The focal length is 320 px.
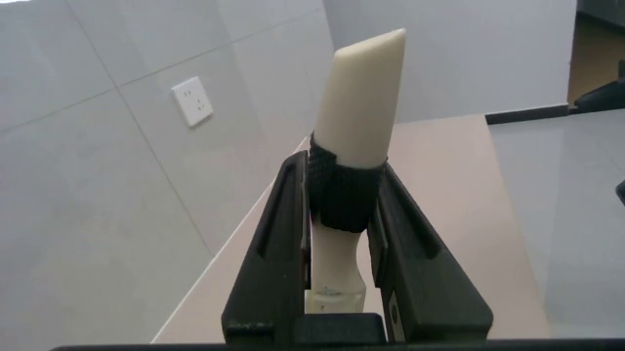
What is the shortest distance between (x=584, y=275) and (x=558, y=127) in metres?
1.654

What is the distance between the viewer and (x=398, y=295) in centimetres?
7.1

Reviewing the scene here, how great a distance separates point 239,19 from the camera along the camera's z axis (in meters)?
0.854

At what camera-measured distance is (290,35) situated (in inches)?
44.54

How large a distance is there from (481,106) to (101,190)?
8.891 feet

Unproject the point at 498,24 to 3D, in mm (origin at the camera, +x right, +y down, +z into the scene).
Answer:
(1304, -1088, 2218)

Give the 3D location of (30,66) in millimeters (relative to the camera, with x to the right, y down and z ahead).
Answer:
(-372, -148, 414)

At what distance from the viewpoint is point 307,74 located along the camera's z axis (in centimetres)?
125.3

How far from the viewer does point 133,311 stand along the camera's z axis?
20.83 inches

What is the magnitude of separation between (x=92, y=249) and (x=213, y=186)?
0.289m

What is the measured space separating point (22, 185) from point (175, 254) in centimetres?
27.7

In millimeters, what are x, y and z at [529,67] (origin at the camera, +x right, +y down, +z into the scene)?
(1637, -844, 2382)

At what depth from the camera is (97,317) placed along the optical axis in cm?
47.4

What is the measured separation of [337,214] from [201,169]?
65.0cm

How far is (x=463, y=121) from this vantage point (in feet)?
3.372

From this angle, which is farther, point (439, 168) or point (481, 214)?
point (439, 168)

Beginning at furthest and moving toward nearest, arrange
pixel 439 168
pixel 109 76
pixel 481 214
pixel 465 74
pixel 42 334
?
pixel 465 74 > pixel 439 168 > pixel 481 214 > pixel 109 76 > pixel 42 334

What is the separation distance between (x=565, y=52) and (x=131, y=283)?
9.571 feet

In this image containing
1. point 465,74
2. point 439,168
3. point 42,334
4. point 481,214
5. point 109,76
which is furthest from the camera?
point 465,74

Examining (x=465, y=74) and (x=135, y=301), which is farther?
(x=465, y=74)

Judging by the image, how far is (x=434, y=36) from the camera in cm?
209.7

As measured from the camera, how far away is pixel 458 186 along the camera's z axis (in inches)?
29.28

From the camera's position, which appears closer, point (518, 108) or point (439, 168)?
point (439, 168)
